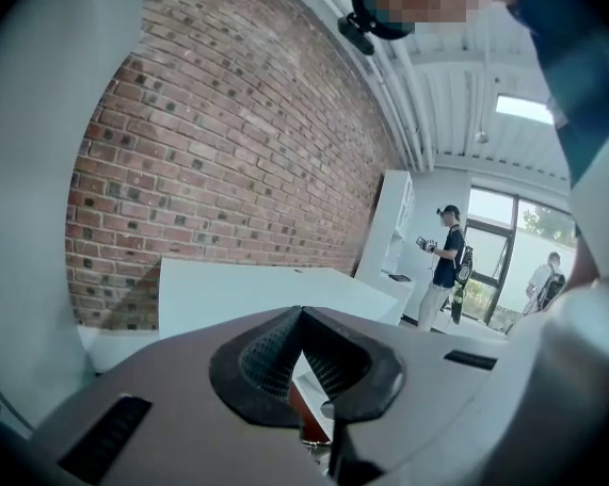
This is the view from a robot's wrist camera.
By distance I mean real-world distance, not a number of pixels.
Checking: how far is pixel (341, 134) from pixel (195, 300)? Somewhere around 51.1 inches.
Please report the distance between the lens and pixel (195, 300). Pixel (195, 300) sits about 15.8 inches away.
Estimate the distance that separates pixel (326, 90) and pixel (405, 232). ~81.0 inches
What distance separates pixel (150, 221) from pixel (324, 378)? That's roughly 28.1 inches.
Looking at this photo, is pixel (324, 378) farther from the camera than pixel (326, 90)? no
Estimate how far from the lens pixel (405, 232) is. Pixel (405, 232) sits about 83.7 inches away.
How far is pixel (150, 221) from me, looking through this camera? 18.1 inches from the camera.
